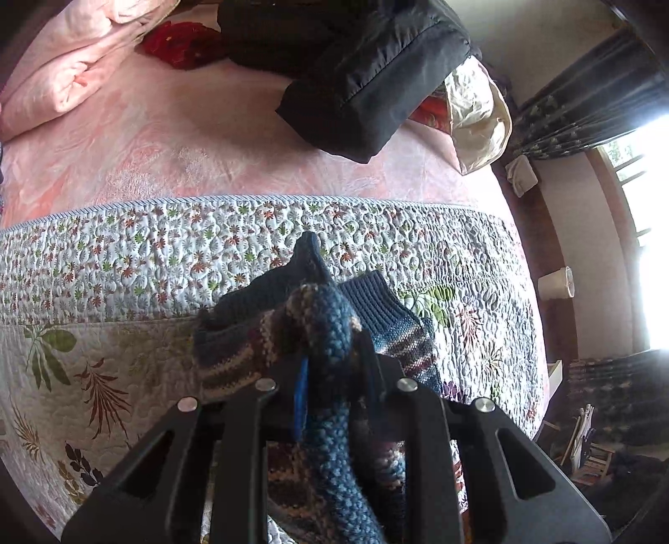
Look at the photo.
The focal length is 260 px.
Operator: Can you measure point (x=260, y=253) to point (x=228, y=139)?
a) 5.9 centimeters b) 10.9 centimeters c) 19.9 centimeters d) 36.5 centimeters
Robot: c)
Operator: How distant is point (x=455, y=214) from point (x=232, y=208)?
a) 89.5 centimeters b) 187.0 centimeters c) 42.8 centimeters
Robot: c)
Operator: Order point (x=228, y=139) and point (x=518, y=338) by distance to the camera: which is closest?
a) point (x=228, y=139) b) point (x=518, y=338)
Robot: a)
Operator: Say which is nearer to the lens: point (x=455, y=214) or point (x=232, y=208).
a) point (x=232, y=208) b) point (x=455, y=214)
Robot: a)
Operator: Figure out whether point (x=164, y=109) or point (x=496, y=181) is nearer the camera.
a) point (x=496, y=181) b) point (x=164, y=109)
Robot: b)
Operator: Estimate depth: point (x=260, y=253).
a) 31.8 centimeters b) 61.8 centimeters
Robot: a)
